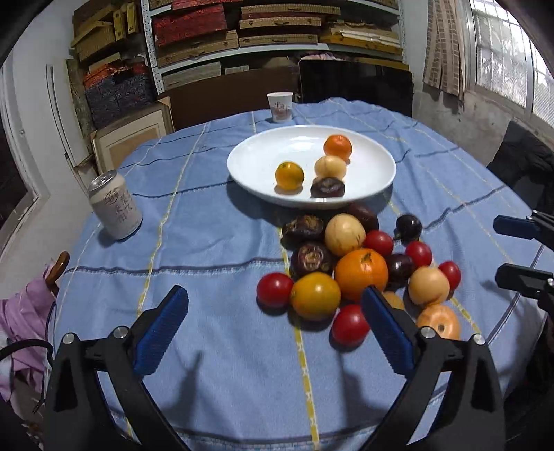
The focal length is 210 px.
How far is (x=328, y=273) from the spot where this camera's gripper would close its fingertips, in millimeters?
66

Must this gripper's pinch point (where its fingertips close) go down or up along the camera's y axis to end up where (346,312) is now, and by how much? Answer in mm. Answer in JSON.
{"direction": "down", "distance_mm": 26}

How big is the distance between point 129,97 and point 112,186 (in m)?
1.419

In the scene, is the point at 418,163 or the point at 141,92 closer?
the point at 418,163

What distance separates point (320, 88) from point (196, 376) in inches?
59.04

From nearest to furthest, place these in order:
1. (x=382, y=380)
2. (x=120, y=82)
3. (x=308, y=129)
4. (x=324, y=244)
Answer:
(x=382, y=380) < (x=324, y=244) < (x=308, y=129) < (x=120, y=82)

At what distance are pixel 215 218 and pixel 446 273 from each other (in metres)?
0.270

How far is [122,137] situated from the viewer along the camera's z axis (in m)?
1.057

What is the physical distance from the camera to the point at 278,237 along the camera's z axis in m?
0.233

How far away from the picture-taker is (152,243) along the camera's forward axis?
24.3cm

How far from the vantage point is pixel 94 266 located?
0.708 feet

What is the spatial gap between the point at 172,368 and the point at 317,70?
1.515m

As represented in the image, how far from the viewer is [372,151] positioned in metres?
0.322

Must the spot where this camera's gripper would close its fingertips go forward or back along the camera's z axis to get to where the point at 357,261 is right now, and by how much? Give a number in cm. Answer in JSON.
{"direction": "forward", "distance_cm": 2.6}

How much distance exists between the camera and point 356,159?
332mm

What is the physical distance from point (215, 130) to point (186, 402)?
628 mm

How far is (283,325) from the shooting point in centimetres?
16.2

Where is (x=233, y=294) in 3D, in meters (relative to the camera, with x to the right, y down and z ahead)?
(-0.037, 0.059, 0.186)

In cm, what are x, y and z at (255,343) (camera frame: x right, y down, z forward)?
(-1.5, 9.1, 15.2)

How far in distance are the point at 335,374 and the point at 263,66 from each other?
1589 mm

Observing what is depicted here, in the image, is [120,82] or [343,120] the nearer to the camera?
[343,120]

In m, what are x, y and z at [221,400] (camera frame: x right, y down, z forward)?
(-0.038, 0.126, 0.115)

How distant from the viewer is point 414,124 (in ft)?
1.585

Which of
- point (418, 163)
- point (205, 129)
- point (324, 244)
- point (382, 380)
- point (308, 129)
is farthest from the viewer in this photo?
point (205, 129)

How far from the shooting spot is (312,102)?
47.75 inches

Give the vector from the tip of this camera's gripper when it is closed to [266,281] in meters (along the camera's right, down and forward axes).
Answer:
(-0.006, 0.007, 0.035)

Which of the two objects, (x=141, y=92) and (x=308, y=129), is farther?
(x=141, y=92)
